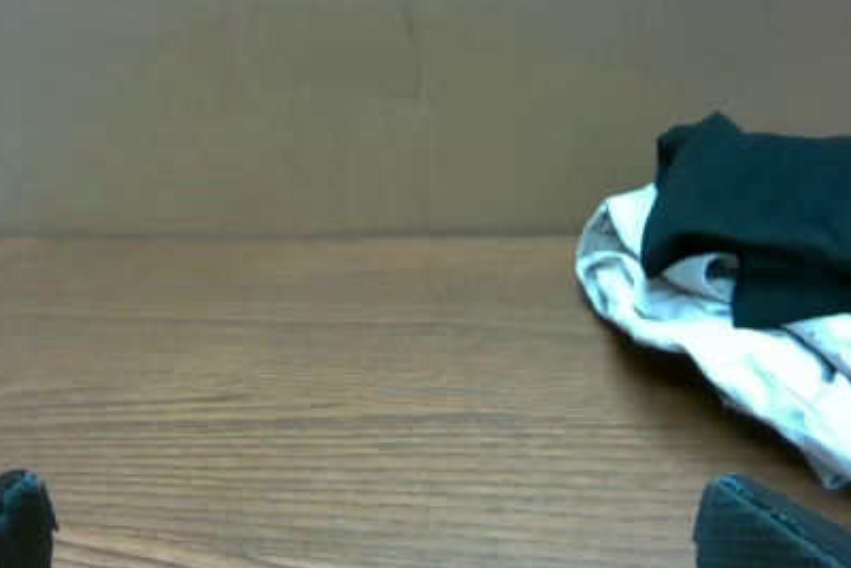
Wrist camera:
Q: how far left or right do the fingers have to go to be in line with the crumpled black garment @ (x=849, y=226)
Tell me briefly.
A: Roughly 236 mm right.
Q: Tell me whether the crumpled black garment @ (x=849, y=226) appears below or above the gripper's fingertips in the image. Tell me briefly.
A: In the image, the crumpled black garment @ (x=849, y=226) is above the gripper's fingertips.
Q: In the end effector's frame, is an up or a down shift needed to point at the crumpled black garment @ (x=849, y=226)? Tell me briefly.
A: You'd move down.
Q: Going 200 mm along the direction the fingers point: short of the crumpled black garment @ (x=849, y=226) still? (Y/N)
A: Y
